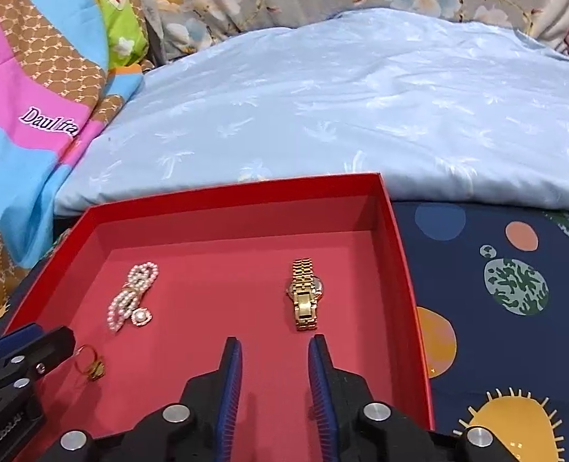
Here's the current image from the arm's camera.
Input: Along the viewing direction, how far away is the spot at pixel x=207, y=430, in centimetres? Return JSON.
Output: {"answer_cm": 7.1}
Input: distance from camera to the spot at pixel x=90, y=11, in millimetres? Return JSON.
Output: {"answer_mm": 520}
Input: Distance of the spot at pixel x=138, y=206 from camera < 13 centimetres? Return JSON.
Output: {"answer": false}
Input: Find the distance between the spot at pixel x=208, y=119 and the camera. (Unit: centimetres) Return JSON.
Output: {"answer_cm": 40.2}
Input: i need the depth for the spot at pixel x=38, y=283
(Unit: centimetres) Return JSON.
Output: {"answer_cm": 19.7}
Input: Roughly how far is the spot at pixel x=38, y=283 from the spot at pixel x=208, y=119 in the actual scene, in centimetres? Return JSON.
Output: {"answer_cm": 28.1}
